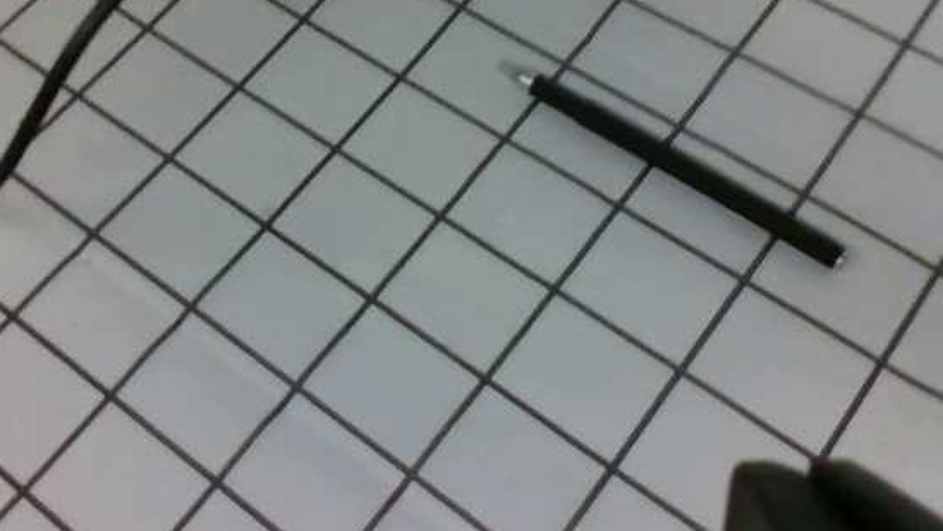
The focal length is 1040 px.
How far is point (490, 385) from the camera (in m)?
0.35
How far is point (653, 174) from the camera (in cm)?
38.0
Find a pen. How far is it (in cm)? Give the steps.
Position in the image: (596, 119)
Opposite edges: (502, 64), (843, 260)
Span in pixels = sqrt((843 - 502)^2 + (260 - 64)^2) = 393 px
Actual span: about 14.1 cm
Distance = focal length * actual span / span in pixels = 1040 * 14.1 / 393 = 37.3 cm
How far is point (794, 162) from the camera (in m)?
0.38
